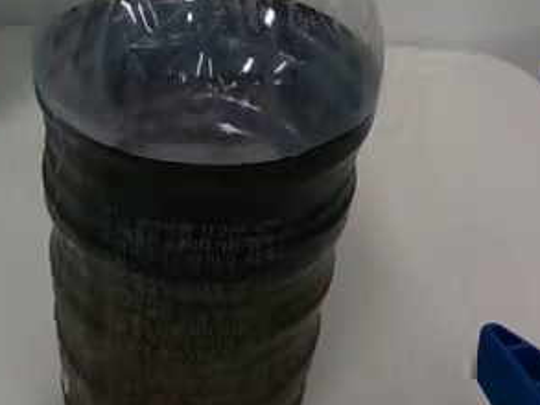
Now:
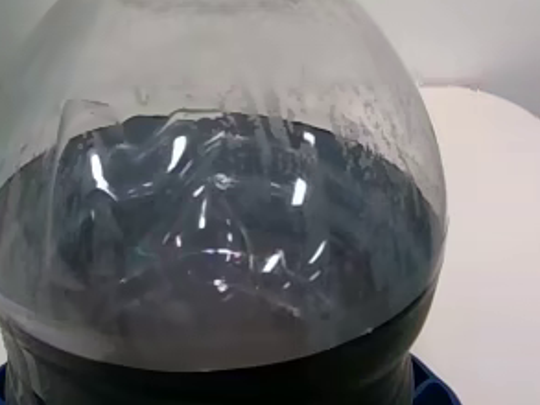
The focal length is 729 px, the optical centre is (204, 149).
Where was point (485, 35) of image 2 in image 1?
[490, 3]
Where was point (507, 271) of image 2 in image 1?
[484, 192]
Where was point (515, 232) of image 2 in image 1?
[496, 164]
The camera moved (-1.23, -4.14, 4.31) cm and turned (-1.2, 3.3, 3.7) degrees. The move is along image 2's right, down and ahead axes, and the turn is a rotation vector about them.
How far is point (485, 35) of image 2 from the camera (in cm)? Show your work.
In image 1: (490, 3)
Lens distortion: small
With the camera's turn undone = (490, 3) rotated by (1.2, -3.3, -3.7) degrees = (434, -26)
Parallax in y = -26 - 35 = -61 px
Pixels from centre = -26 - 149 = -175 px
Depth = (focal length * move down - pixels from centre * move ahead) / parallax = (729 * (-4.14) - (-175) * 4.31) / (-61) = (-3018.06 - (-754.25)) / (-61) = -2263.81 / (-61) = 37.1 cm
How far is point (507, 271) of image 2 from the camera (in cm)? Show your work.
In image 1: (484, 192)
Lens distortion: small
With the camera's turn undone = (484, 192) rotated by (1.2, -3.3, -3.7) degrees = (438, 160)
Parallax in y = 160 - 271 = -111 px
Pixels from centre = 160 - 149 = 11 px
Depth = (focal length * move down - pixels from centre * move ahead) / parallax = (729 * (-4.14) - 11 * 4.31) / (-111) = (-3018.06 - 47.41) / (-111) = -3065.47 / (-111) = 27.6 cm
